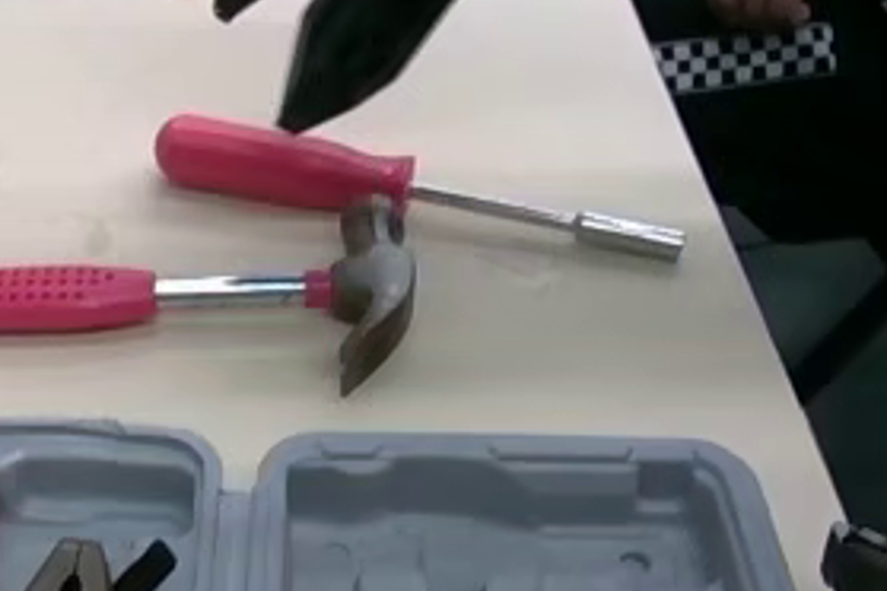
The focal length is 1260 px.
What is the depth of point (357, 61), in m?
0.324
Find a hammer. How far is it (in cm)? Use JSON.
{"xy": [367, 287], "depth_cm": 34.8}
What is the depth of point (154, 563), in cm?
26.4
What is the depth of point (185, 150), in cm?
39.3
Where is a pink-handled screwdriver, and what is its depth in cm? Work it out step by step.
Position in the image: (205, 157)
Edge pixels: (156, 145), (684, 241)
Span in the image = sqrt((684 - 156)^2 + (241 - 145)^2) = 537 px
True span: about 16.5 cm
Depth = focal length * true span / span in the image = 1260 * 16.5 / 537 = 38.7 cm
